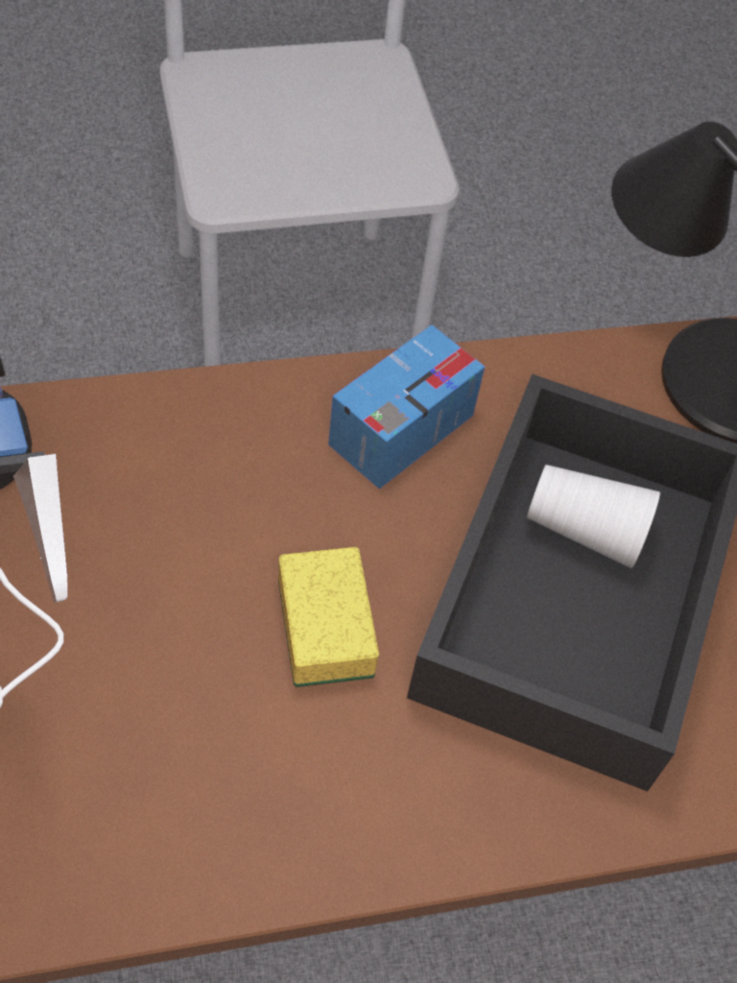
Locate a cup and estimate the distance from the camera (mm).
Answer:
[595,512], 1044 mm

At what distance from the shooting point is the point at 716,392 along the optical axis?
118.7 centimetres

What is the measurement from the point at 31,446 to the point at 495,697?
0.46 m

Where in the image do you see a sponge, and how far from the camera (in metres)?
(327, 617), 0.993 metres

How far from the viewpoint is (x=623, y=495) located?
104.7cm

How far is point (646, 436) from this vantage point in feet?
3.60

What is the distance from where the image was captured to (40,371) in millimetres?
2327

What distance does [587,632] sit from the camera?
104.7 cm

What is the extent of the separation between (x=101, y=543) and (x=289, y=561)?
167 millimetres

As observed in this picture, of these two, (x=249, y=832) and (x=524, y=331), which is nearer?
(x=249, y=832)

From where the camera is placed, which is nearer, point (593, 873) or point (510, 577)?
point (593, 873)

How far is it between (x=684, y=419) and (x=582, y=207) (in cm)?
160.6

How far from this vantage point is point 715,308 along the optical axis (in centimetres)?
255.6

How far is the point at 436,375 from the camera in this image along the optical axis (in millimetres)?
1100

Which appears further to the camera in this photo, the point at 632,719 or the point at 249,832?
the point at 632,719

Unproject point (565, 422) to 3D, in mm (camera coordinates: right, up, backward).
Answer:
(176, 61, -1122)

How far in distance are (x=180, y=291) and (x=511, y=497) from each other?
1490 mm

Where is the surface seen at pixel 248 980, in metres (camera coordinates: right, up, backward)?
(-0.168, -0.680, -1.751)

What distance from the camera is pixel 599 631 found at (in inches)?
41.26
